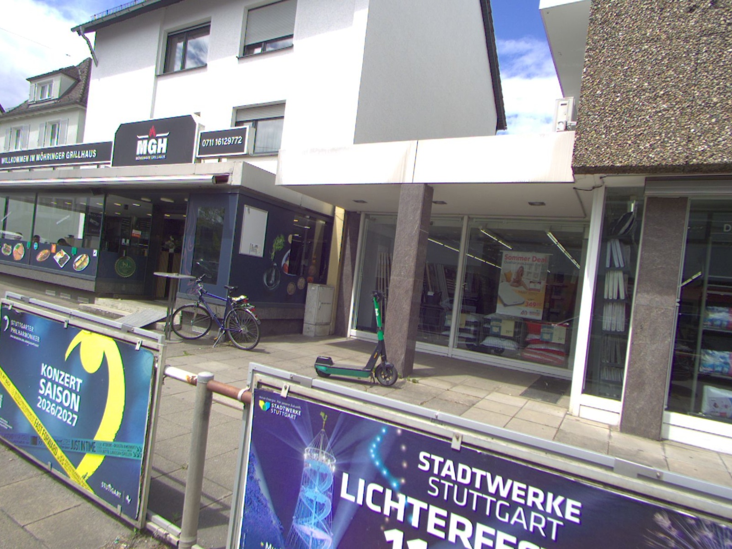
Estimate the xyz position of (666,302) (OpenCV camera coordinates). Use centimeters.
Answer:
(342, 31, 523)

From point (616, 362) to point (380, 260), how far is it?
5830mm

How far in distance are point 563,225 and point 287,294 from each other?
18.2 ft

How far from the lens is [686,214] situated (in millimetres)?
5202

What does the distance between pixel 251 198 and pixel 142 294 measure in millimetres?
4729

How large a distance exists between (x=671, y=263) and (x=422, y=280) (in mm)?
3154

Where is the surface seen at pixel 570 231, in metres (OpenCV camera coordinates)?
(3.91, -0.79, 8.78)

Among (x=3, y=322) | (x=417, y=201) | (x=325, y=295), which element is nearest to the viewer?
(x=417, y=201)

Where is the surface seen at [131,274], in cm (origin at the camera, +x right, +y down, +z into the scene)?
(-570, 0, 1079)

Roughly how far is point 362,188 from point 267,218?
6.95ft

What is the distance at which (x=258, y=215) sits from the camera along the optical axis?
8.56 metres

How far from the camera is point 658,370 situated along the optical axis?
17.1 feet

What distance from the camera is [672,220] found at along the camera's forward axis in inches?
207

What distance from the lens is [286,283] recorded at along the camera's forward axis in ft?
30.9

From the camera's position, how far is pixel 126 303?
9.99m

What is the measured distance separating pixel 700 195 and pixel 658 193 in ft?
1.26

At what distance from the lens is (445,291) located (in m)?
11.3

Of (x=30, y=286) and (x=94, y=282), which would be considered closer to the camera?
(x=94, y=282)

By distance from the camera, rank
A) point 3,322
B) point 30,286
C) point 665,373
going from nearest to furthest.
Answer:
point 665,373
point 3,322
point 30,286

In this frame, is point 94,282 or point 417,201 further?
point 94,282

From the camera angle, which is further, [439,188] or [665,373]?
[439,188]

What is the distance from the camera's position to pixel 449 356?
9.12 meters

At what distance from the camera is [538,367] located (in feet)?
27.1
